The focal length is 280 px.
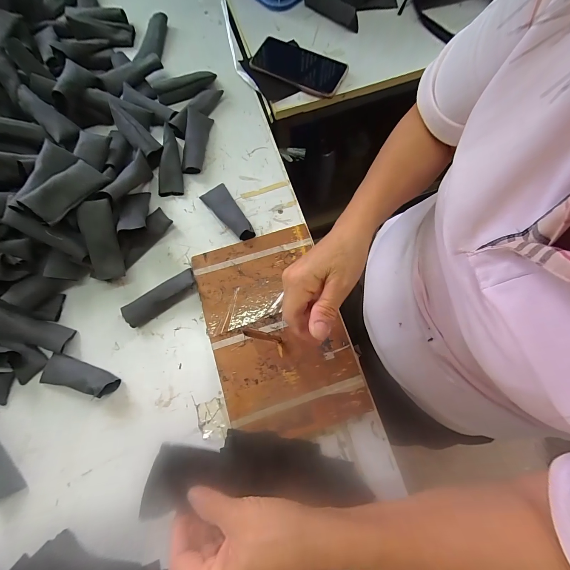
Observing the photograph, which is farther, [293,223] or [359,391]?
[293,223]

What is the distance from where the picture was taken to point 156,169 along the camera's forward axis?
456 millimetres

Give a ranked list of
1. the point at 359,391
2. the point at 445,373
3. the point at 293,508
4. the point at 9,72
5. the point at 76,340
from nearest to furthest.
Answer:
the point at 293,508 → the point at 445,373 → the point at 359,391 → the point at 76,340 → the point at 9,72

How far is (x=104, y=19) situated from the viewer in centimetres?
49.9

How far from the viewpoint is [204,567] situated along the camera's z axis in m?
0.193

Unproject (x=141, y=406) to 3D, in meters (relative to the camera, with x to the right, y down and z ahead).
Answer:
(-0.191, 0.162, 0.369)

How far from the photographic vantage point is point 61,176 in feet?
1.141

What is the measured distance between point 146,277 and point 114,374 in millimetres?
140

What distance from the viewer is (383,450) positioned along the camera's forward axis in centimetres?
34.8

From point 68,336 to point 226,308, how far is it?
0.734 feet

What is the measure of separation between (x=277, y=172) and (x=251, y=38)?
0.978 ft

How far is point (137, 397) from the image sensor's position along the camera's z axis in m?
0.372

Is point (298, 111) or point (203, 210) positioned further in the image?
point (298, 111)

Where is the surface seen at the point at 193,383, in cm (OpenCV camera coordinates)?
(-12.3, 13.3, 37.5)

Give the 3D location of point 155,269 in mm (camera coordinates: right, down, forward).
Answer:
(-194, -23, 413)

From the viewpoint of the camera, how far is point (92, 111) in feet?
1.511

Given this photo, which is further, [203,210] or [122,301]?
[203,210]

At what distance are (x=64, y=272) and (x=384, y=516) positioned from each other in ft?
1.502

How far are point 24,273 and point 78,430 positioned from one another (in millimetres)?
220

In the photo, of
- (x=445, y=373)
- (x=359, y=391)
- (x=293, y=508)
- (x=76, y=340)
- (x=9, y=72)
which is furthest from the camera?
(x=9, y=72)

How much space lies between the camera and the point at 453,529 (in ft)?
0.695

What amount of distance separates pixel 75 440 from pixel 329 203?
3.466 ft

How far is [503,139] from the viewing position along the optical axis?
0.201 meters
